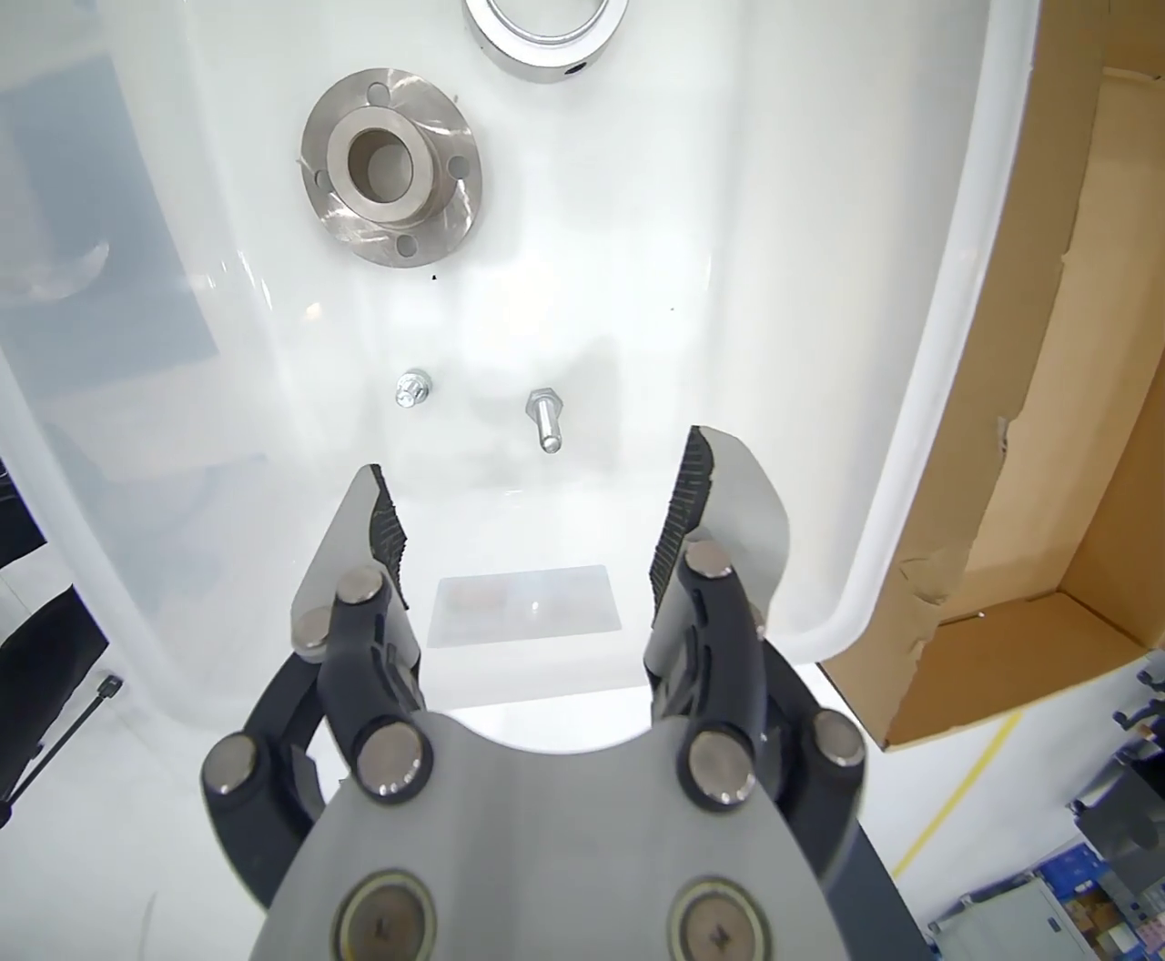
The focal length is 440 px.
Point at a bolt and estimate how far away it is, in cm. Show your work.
Pixel: (547, 419)
Edge pixels: (544, 388), (544, 451)
Size in pixels = 451 − 388 = 63 px
Actual size ≈ 2.7 cm
Distance from the camera = focal length × actual size ÷ size in pixels = 440 × 2.7 ÷ 63 = 18.9 cm
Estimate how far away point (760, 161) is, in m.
0.150
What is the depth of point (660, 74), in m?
0.135
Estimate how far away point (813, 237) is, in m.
0.164
